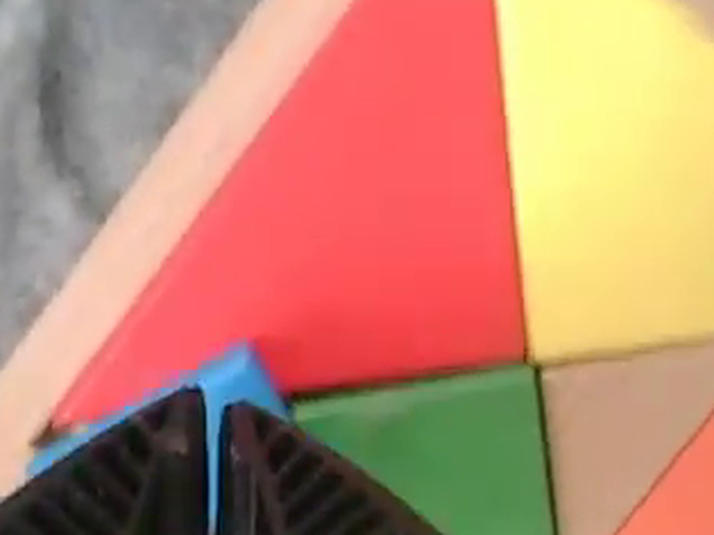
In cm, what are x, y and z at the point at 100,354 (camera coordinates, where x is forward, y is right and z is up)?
(14.3, -3.6, -1.2)

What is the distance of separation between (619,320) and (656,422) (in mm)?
16

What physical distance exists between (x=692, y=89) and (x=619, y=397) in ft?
0.145

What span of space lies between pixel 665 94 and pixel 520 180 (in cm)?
2.3

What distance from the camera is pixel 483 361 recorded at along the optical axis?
14.7 centimetres

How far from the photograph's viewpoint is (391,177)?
14.1 cm

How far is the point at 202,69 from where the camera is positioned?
0.145 metres

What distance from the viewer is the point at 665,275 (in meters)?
0.147

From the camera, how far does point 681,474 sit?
153 millimetres

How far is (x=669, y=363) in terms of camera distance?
0.491ft

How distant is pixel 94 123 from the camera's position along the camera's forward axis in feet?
0.477

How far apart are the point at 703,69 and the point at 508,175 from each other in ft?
0.098

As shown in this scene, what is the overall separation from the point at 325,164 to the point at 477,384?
3.8 cm

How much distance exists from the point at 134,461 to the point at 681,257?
8.1 centimetres

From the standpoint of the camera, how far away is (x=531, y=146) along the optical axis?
142 millimetres

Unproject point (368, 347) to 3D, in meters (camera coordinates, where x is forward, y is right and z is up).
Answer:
(0.145, 0.002, -0.011)

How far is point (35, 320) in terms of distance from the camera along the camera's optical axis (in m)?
0.150

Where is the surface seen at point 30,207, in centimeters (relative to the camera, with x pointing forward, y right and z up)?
(14.7, -4.8, 0.9)
